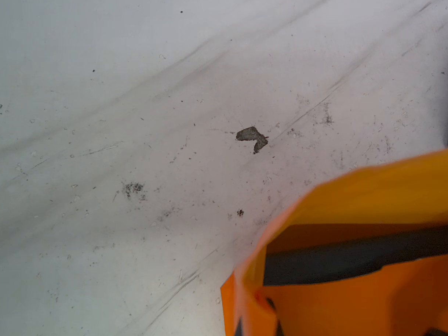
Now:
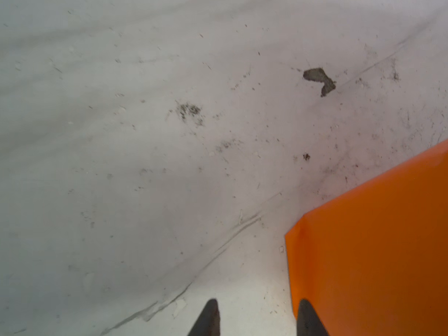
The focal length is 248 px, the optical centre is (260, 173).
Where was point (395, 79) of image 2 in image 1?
[328, 122]
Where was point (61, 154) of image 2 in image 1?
[30, 244]
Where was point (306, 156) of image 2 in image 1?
[240, 212]
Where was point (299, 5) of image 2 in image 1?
[231, 70]
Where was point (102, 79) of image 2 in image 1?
[60, 174]
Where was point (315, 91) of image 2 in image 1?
[248, 150]
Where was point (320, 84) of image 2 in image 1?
[253, 142]
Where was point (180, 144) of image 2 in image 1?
[126, 219]
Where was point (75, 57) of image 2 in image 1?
[38, 160]
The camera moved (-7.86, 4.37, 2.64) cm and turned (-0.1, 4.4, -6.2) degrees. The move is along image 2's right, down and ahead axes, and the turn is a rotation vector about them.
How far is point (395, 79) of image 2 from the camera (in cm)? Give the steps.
Match in image 1: (328, 122)
Lens distortion: small, but non-square pixels can throw off triangulation
Depth by eye ~ 25.3 cm
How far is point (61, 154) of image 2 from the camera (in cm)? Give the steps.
Match in image 1: (30, 244)
Lens distortion: small
Without the rotation = (30, 244) rotated by (0.1, -4.4, 6.2) degrees = (-15, 221)
Disparity in x = -15 - 61 = -76 px
Pixels from centre = -15 - 260 = -275 px
Depth = (focal length * move right - pixels from centre * move ahead) / disparity = (248 * (-7.86) - (-275) * 2.64) / (-76) = (-1949.28 - (-726)) / (-76) = -1223.28 / (-76) = 16.1 cm
